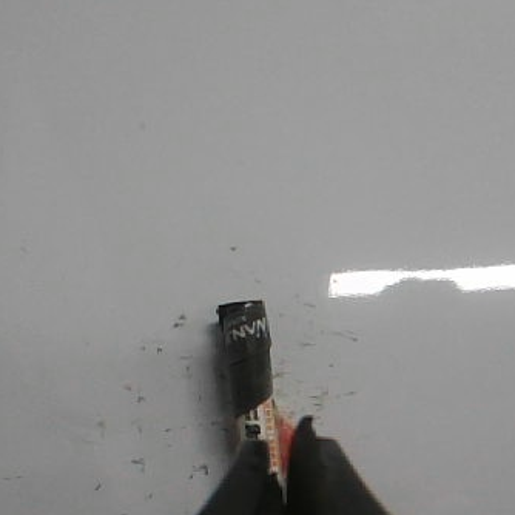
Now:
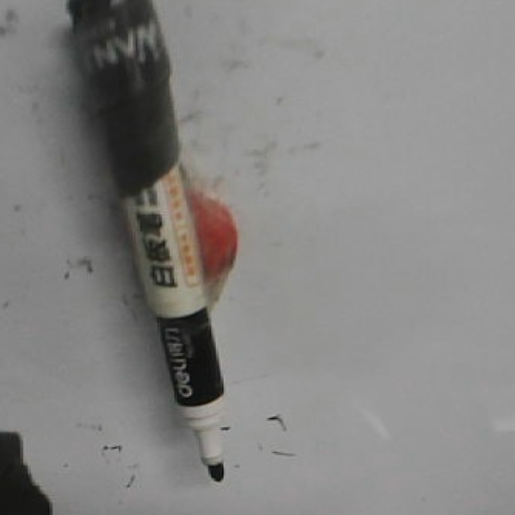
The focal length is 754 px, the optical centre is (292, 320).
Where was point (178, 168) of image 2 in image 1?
[271, 400]
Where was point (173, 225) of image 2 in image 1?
[266, 433]
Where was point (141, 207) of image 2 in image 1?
[248, 421]
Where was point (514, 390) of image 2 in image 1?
out of view
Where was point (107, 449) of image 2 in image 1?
out of view
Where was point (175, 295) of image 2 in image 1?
hidden
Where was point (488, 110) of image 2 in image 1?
[460, 373]
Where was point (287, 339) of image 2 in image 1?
out of view
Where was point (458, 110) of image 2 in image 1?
[442, 372]
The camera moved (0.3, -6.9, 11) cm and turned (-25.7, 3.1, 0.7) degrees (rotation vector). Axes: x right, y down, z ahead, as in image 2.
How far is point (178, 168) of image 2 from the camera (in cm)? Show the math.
Match in image 1: (271, 400)
Lens distortion: small
Corrected for the turn = (271, 400) rotated by (25.7, -3.1, -0.7) degrees = (226, 51)
Shift in y = 51 − 168 = -117 px
Pixels from centre = 51 − 320 = -269 px
Depth = (focal length × move down − pixels from centre × move ahead) / shift = (754 × (-6.9) − (-269) × 11) / (-117) = (-5202.6 − (-2959)) / (-117) = -2243.6 / (-117) = 19.2 cm
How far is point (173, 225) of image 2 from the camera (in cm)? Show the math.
Match in image 1: (266, 433)
Lens distortion: small
Corrected for the turn = (266, 433) rotated by (25.7, -3.1, -0.7) degrees = (222, 87)
Shift in y = 87 − 225 = -138 px
Pixels from centre = 87 − 320 = -233 px
Depth = (focal length × move down − pixels from centre × move ahead) / shift = (754 × (-6.9) − (-233) × 11) / (-138) = (-5202.6 − (-2563)) / (-138) = -2639.6 / (-138) = 19.1 cm
